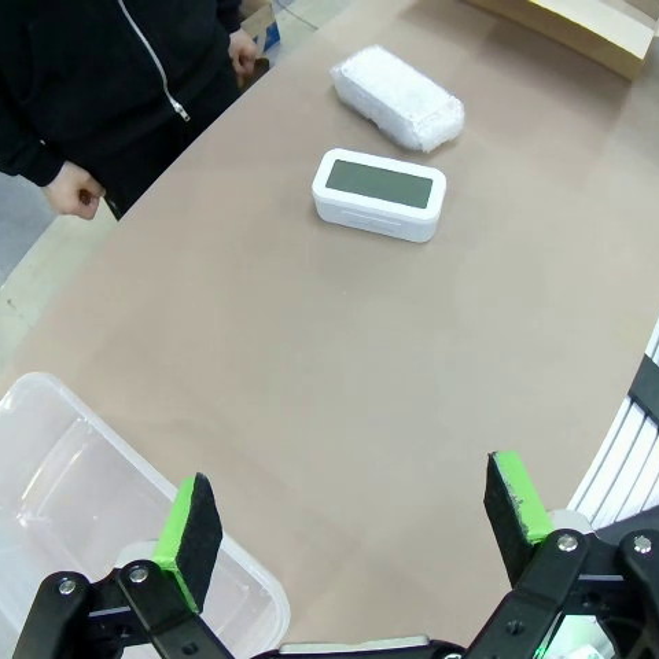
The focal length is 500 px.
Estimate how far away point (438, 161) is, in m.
0.558
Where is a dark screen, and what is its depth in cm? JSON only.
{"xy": [382, 194], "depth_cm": 49.6}
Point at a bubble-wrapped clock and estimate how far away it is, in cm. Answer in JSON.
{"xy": [397, 98], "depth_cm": 52.9}
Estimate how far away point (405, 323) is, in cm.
49.9
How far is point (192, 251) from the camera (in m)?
0.547
